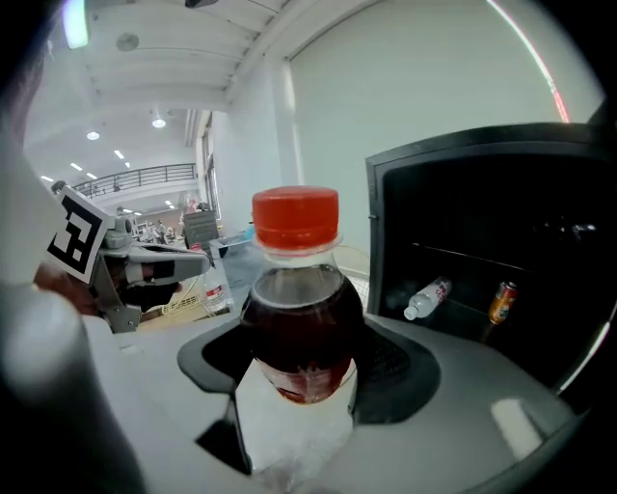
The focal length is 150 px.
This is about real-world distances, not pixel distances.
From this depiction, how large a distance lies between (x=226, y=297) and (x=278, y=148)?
1.52 metres

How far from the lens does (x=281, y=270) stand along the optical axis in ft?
0.24

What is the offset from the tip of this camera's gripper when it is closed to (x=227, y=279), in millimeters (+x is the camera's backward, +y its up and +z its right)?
(-778, -204, -492)

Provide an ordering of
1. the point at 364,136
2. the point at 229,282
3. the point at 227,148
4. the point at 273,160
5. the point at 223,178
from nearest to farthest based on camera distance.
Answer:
the point at 364,136 < the point at 229,282 < the point at 273,160 < the point at 227,148 < the point at 223,178

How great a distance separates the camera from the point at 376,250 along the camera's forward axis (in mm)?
260

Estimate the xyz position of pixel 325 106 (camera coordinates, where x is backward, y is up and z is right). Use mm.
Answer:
(-851, 993, 168)

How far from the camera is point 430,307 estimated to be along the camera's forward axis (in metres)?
0.28

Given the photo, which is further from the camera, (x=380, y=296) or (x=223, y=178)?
(x=223, y=178)

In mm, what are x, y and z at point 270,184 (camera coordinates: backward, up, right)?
(-1210, 485, -281)

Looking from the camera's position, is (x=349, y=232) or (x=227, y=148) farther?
(x=227, y=148)

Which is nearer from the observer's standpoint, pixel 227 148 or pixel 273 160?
pixel 273 160

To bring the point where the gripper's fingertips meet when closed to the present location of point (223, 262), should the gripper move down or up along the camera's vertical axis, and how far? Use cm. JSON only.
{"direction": "down", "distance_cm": 9.1}

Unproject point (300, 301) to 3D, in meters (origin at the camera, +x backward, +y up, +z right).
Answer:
(-0.069, -0.030, -0.001)

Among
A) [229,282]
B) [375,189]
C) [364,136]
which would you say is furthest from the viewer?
[229,282]

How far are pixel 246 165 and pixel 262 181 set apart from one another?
0.44 meters

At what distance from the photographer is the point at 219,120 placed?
2030 millimetres

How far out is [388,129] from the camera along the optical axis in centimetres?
62.8

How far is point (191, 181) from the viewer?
472.6 centimetres

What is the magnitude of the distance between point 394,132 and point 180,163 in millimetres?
6947

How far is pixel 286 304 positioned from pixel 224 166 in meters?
2.72

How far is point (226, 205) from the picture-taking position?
2.37 metres

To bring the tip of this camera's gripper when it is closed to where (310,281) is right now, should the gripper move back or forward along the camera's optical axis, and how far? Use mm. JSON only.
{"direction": "back", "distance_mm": 35}

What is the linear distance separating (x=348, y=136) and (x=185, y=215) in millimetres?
2248

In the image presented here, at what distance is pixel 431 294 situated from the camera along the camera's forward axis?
29.7 centimetres

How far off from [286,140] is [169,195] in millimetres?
5880

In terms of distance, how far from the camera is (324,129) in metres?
0.92

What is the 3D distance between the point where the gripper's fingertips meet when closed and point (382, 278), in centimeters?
23.0
